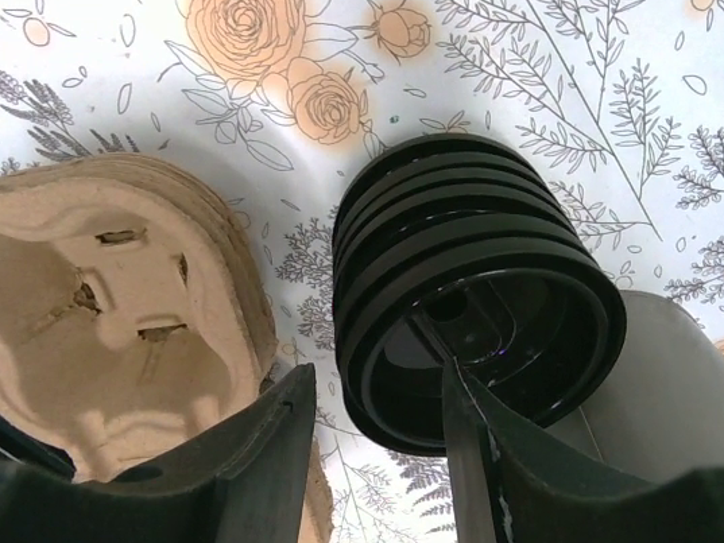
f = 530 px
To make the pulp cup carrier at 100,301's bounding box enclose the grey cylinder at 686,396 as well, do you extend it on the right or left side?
Right
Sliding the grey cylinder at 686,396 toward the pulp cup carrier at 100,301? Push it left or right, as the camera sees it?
Left
